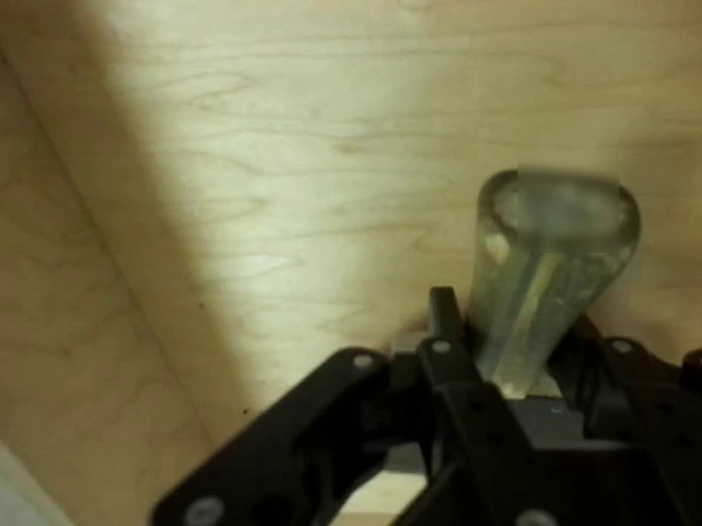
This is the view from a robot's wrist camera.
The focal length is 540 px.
Seen from the camera, of the spot at pixel (542, 77) and the spot at pixel (277, 478) the further one is the spot at pixel (542, 77).
The estimated depth of the spot at pixel (478, 112) from the camera is 0.19 m.
The picture puts the spot at pixel (564, 109) at a depth of 0.19 m.
